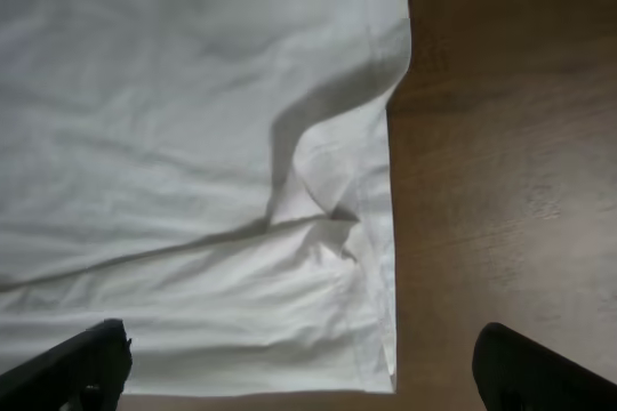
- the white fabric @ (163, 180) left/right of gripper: Left
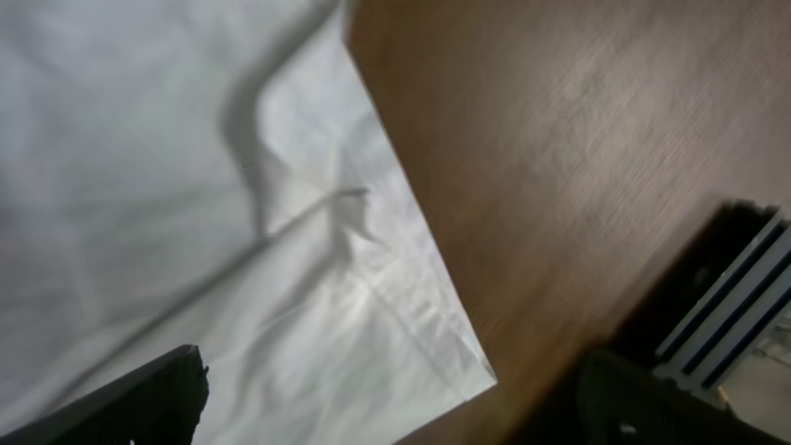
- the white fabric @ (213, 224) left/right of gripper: Left
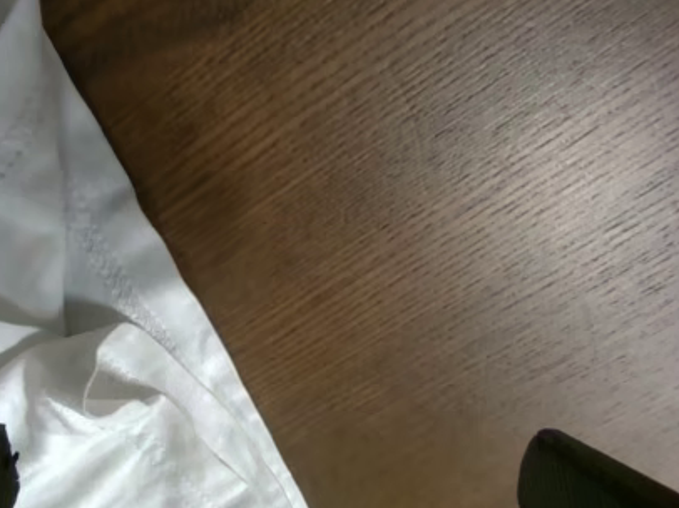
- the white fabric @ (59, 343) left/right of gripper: Left
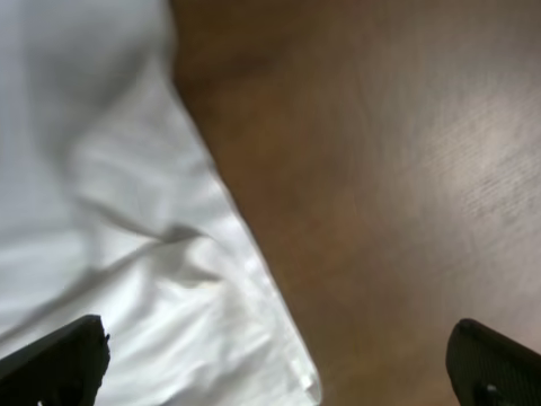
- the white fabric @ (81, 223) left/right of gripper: Left
